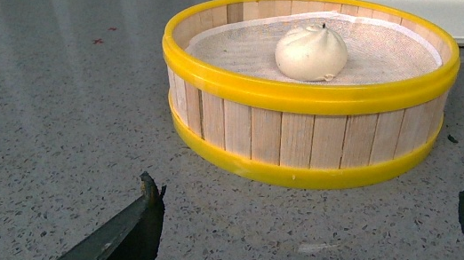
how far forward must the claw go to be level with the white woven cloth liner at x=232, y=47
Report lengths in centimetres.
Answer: 24.5 cm
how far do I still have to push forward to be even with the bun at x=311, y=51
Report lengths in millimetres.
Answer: 187 mm
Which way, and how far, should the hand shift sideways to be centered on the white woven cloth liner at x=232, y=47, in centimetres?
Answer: 4.9 cm left
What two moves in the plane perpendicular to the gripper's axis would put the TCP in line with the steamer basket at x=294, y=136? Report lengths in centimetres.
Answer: 0.1 cm right, 3.1 cm down
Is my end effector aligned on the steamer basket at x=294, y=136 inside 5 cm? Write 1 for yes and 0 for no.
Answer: 1
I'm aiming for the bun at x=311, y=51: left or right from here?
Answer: right
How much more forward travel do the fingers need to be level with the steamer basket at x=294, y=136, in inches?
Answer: 3.5 in
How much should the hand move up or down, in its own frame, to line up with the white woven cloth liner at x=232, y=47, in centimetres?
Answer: 3.0 cm down
